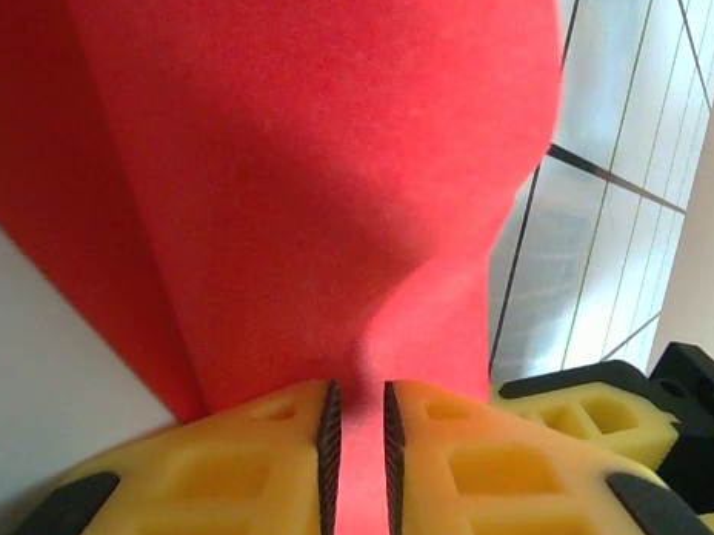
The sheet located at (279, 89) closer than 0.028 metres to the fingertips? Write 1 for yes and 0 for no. 0
